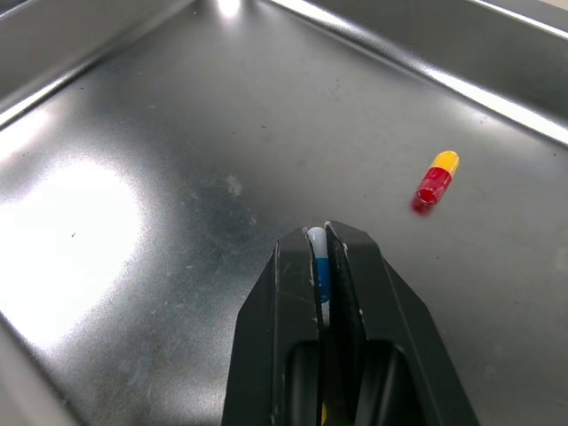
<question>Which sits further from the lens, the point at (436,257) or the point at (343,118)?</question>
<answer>The point at (343,118).</answer>
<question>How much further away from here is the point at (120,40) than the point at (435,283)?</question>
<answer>Approximately 2.2 inches.</answer>
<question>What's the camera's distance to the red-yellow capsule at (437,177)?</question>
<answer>Approximately 4.3 inches.</answer>
